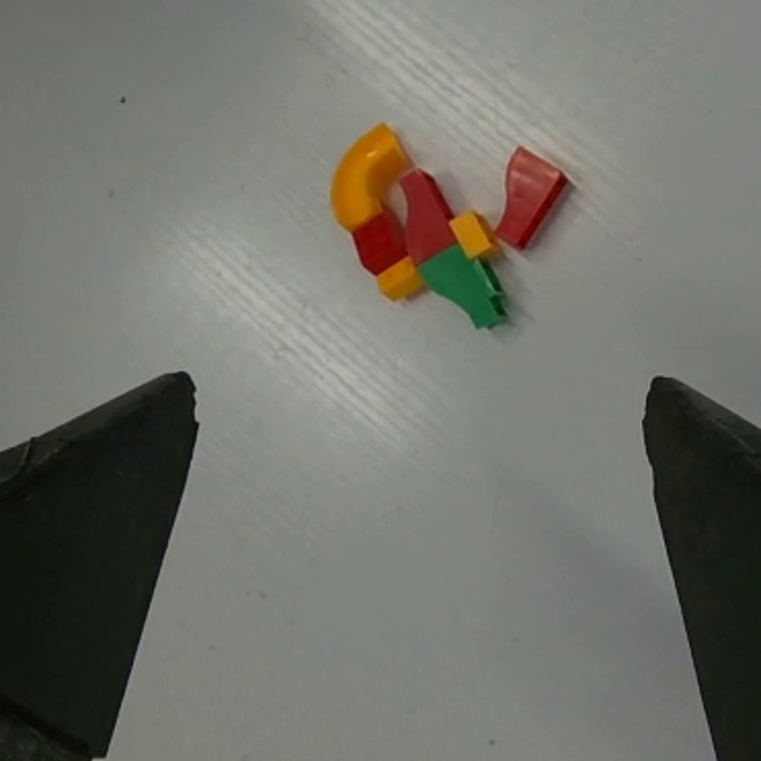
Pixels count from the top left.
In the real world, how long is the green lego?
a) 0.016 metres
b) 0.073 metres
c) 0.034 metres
c)
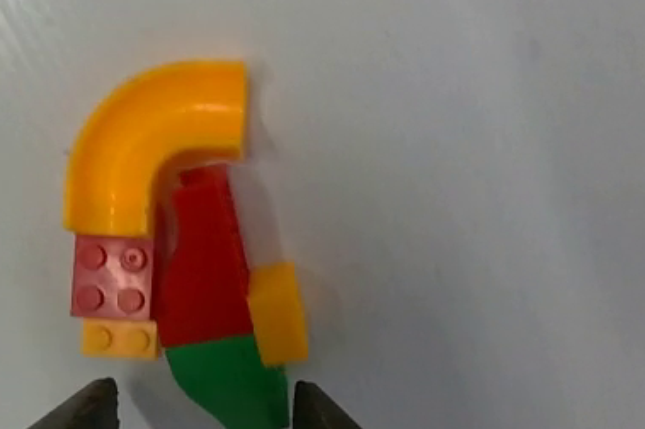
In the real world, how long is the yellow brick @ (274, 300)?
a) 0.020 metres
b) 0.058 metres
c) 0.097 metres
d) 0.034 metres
a)
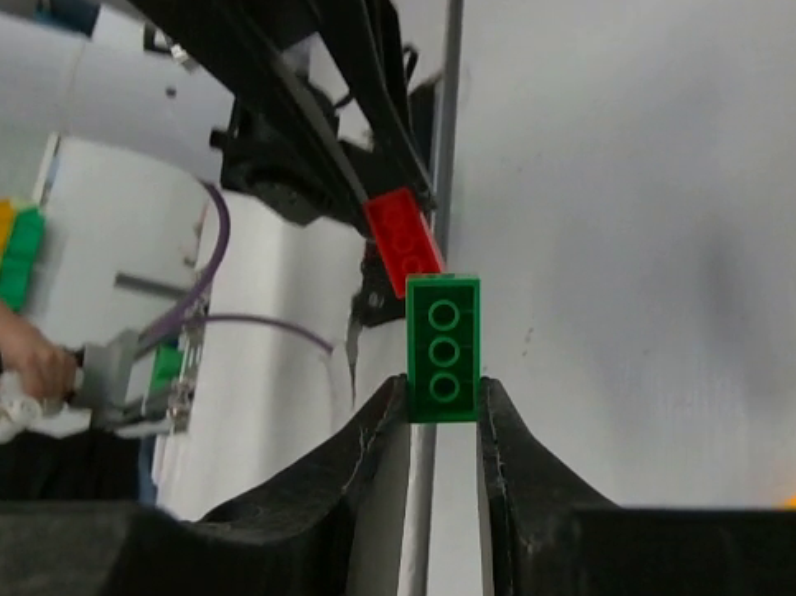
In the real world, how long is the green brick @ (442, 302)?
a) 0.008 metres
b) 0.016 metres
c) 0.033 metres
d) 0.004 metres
c)
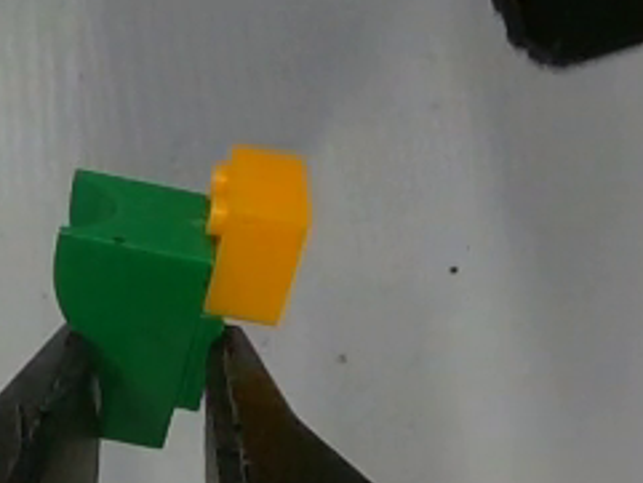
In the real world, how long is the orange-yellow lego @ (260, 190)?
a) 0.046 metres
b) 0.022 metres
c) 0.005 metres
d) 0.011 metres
b)
